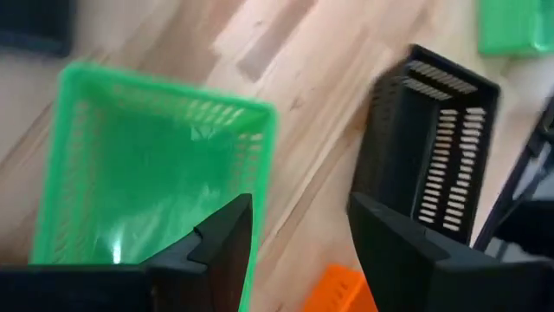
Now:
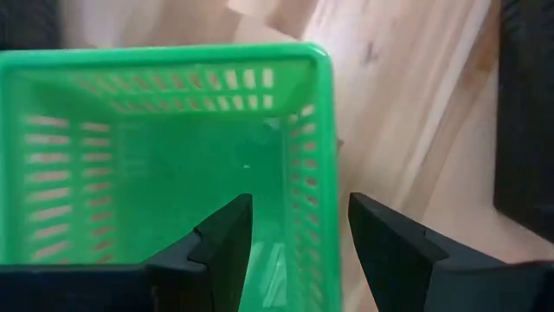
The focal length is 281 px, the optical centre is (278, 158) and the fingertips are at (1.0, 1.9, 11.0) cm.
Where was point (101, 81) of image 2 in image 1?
[125, 90]
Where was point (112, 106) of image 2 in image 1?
[115, 101]
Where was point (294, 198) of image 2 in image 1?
[232, 188]
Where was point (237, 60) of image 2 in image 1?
[227, 102]
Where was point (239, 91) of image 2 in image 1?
[215, 114]
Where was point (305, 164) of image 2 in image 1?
[247, 168]
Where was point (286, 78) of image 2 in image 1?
[247, 115]
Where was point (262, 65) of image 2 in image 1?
[239, 108]
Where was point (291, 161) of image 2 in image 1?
[235, 163]
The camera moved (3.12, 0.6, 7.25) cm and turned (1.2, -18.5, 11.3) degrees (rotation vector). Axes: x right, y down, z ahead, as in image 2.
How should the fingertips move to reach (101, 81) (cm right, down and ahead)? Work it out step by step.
In image 1: (125, 90)
Lens distortion: small
Without the rotation = (125, 90) rotated by (-1.2, 18.5, -11.3) degrees = (220, 123)
Shift in x = 220 - 101 = 119 px
Pixels from centre = 220 - 278 = -58 px
Depth = (focal length * move right - pixels from centre * move ahead) / shift = (281 * 3.12 - (-58) * 7.25) / 119 = (876.72 - (-420.5)) / 119 = 1297.22 / 119 = 10.9 cm
Right of the camera = (x - centre x) * depth / focal length = (101 - 278) * 10.9 / 281 = -6.9 cm
Down from the camera = (y - centre y) * depth / focal length = (81 - 158) * 10.9 / 281 = -3.0 cm
Offset = (right, down, depth) - fingertips = (-6.9, -3.0, 10.9) - (1.0, 1.9, 11.0) = (-7.9, -4.9, -0.1) cm
Between the fingers? no
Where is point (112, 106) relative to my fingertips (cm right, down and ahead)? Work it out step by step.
In image 1: (115, 101)
Lens distortion: small
Without the rotation = (115, 101) rotated by (-1.2, 18.5, -11.3) degrees = (214, 134)
Shift in x = 214 - 112 = 102 px
Pixels from centre = 214 - 278 = -64 px
Depth = (focal length * move right - pixels from centre * move ahead) / shift = (281 * 3.12 - (-64) * 7.25) / 102 = (876.72 - (-464)) / 102 = 1340.72 / 102 = 13.1 cm
Right of the camera ~ -7.9 cm
Down from the camera ~ -2.5 cm
Offset = (right, down, depth) - fingertips = (-7.9, -2.5, 13.1) - (1.0, 1.9, 11.0) = (-8.9, -4.4, 2.1) cm
Between the fingers? no
